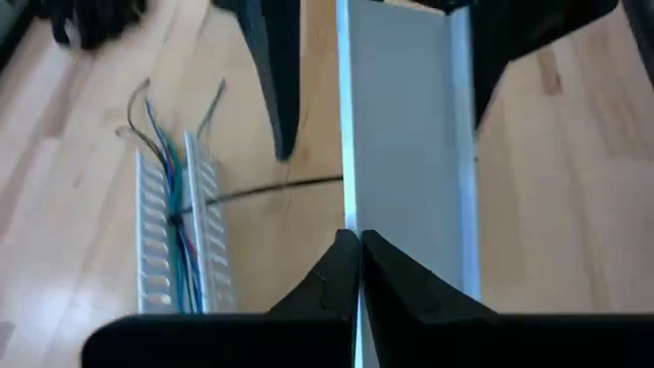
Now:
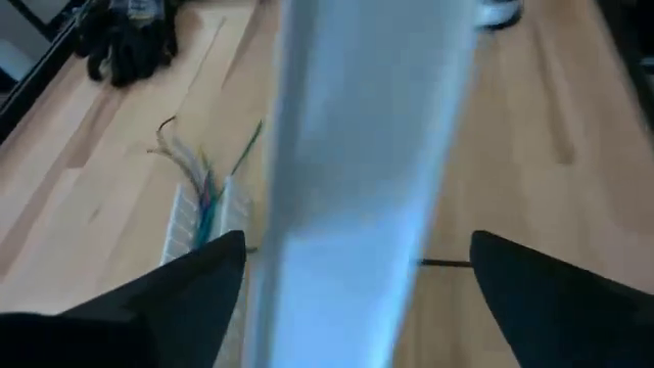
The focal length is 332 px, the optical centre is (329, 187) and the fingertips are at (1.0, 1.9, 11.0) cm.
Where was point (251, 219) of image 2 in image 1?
[219, 178]
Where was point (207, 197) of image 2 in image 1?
[172, 165]
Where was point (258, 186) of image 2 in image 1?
[225, 146]
